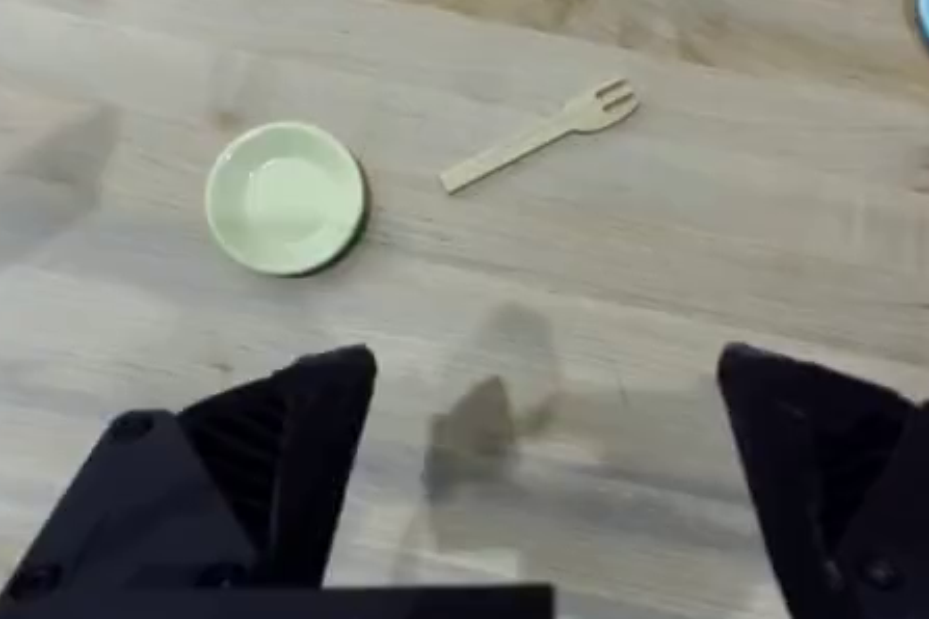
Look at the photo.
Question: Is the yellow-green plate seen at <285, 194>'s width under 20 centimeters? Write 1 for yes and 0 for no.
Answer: 1

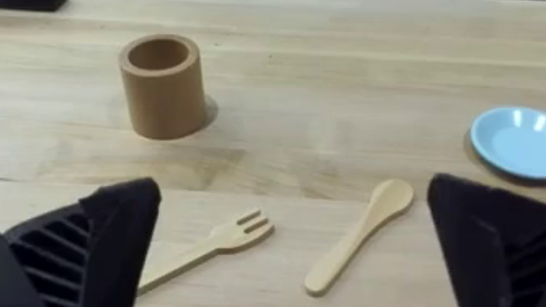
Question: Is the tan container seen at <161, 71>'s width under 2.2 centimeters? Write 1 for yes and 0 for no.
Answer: 0

